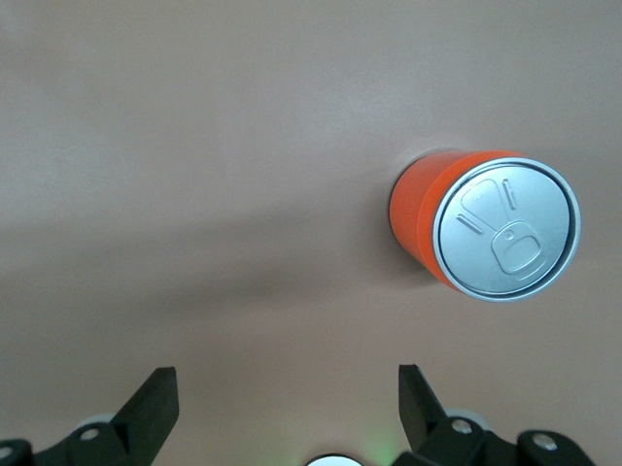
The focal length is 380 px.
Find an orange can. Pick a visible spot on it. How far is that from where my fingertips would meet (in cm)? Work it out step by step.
Where the fingertips would meet: at (288, 371), depth ≈ 16.4 cm
Orange can: at (489, 218), depth ≈ 41.3 cm
Ahead = object depth − fingertip depth = 41.3 − 16.4 = 24.9 cm
Right of the fingertips ≈ 20.5 cm
Down from the fingertips ≈ -7.7 cm
Total distance = √(ahead² + right² + down²) = √(24.9² + 20.5² + (-7.7)²) = 33.2 cm
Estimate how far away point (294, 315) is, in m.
0.654
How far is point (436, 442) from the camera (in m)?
0.101
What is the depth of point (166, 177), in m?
0.606
